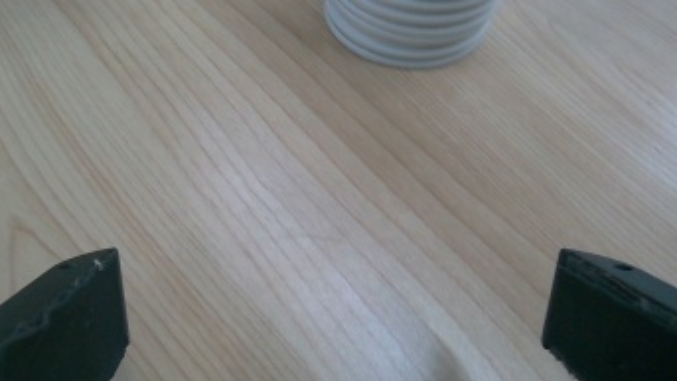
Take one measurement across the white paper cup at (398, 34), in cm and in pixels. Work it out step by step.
Real size ≈ 6.1 cm
Edges: (334, 34), (482, 34)
Apparent size = 482 − 334 = 148 px
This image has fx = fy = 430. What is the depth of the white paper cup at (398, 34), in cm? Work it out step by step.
Depth = focal length × real size / apparent size = 430 × 6.1 / 148 = 17.7 cm
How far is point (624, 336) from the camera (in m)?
0.072
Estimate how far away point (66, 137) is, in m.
0.160
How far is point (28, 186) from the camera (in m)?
0.150
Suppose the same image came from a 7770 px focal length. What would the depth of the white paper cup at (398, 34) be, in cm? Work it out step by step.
Depth = focal length × real size / apparent size = 7770 × 6.1 / 148 = 320.2 cm
